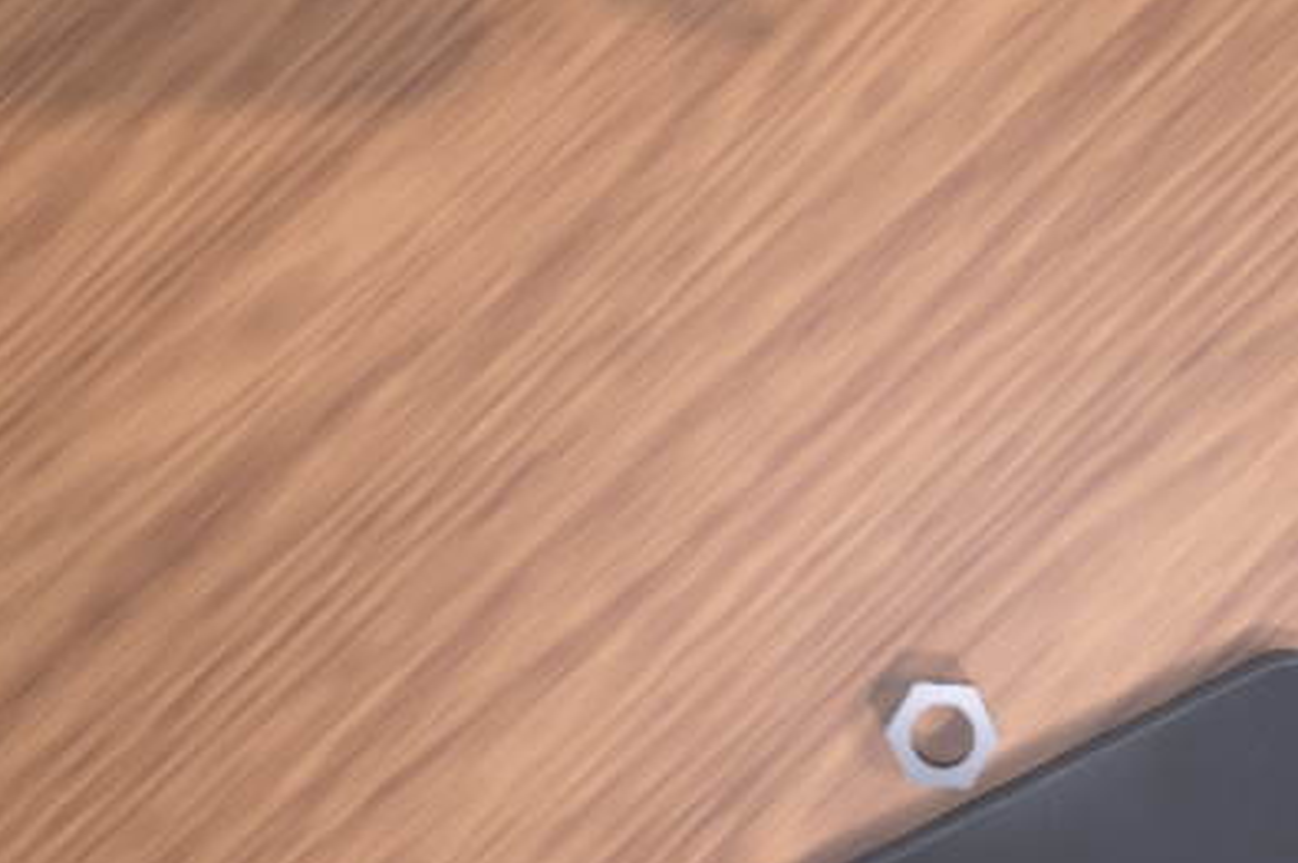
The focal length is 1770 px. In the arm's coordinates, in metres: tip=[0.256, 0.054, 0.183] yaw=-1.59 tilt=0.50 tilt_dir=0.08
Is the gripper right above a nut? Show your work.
Nut: at (933, 769)
Spot straight below the gripper: (884, 660)
Offset right in the image: about 0.008 m
Offset up in the image: about -0.017 m
Image right, in the arm's axes = (cos(yaw), sin(yaw)) = (cos(-1.59), sin(-1.59)) = (-0.019, -1.000)
Image up, in the arm's axes = (-sin(yaw), cos(yaw)) = (1.000, -0.019)
Move = offset right * image right + offset up * image up = 0.008 * (-0.019, -1.000) + (-0.017) * (1.000, -0.019) = (-0.017, -0.008) m
Target = tip + move = (0.256, 0.054) + (-0.017, -0.008) = (0.239, 0.046) m
Length of the move = sqrt((-0.017)^2 + (-0.008)^2) = 0.019 m
Lined up (within 0.02 m)? 0.019 < 0.02, so yes
